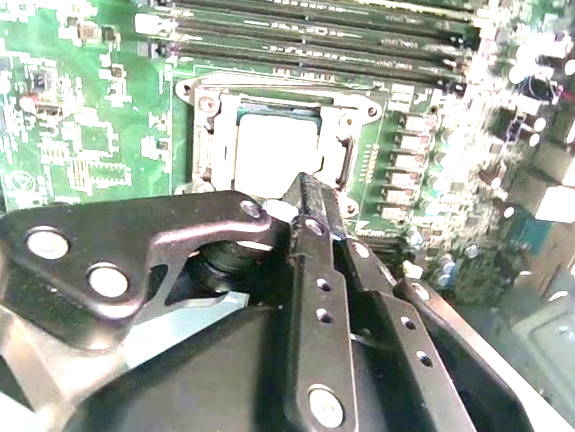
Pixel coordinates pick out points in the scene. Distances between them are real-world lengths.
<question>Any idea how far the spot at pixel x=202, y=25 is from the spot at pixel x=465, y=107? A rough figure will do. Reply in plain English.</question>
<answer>The spot at pixel x=465, y=107 lies at a distance from the spot at pixel x=202, y=25 of about 14 cm.</answer>
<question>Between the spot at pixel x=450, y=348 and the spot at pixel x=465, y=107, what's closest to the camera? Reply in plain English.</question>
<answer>Of the spot at pixel x=450, y=348 and the spot at pixel x=465, y=107, the shallower in depth is the spot at pixel x=450, y=348.</answer>
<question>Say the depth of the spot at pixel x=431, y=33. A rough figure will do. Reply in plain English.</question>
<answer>The scene depth at the spot at pixel x=431, y=33 is 20 cm.</answer>
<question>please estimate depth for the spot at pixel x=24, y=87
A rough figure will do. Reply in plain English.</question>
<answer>Seen from the camera, the spot at pixel x=24, y=87 lies at a depth of 20 cm.</answer>
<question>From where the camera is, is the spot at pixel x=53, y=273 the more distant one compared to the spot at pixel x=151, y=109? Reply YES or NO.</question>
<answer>NO</answer>
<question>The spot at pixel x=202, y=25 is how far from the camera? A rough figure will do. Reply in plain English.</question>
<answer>The z-distance from the camera to the spot at pixel x=202, y=25 is 19 cm.</answer>
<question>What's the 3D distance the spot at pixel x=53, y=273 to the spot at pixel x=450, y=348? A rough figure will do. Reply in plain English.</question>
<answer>The spot at pixel x=53, y=273 and the spot at pixel x=450, y=348 are 9 cm apart.</answer>
